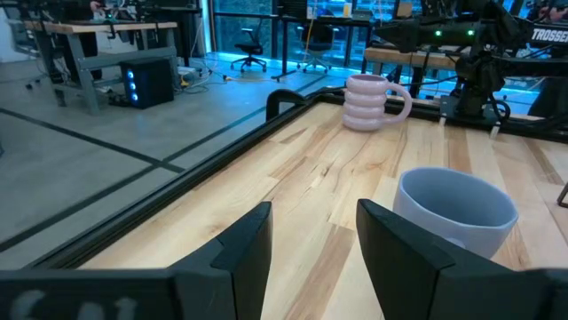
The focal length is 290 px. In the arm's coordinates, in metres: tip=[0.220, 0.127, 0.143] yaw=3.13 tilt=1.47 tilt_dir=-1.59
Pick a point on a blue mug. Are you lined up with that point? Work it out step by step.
Blue mug: at (458, 207)
Going straight down, the gripper lands: below the image
Gap right in the image ≈ 0.152 m
Gap up in the image ≈ 0.132 m
Image right, in the arm's axes = (cos(yaw), sin(yaw)) = (cos(3.13), sin(3.13)) = (-1.000, 0.012)
Image up, in the arm's axes = (-sin(yaw), cos(yaw)) = (-0.012, -1.000)
Move = gap right × image right + gap up × image up = 0.152 × (-1.000, 0.012) + 0.132 × (-0.012, -1.000) = (-0.154, -0.130) m
Goal = tip + move = (0.220, 0.127) + (-0.154, -0.130) = (0.066, -0.003) m
Length of the move = √((-0.154)² + (-0.130)²) = 0.202 m
Lined up (within 0.02 m)? 0.202 ≥ 0.02, so no
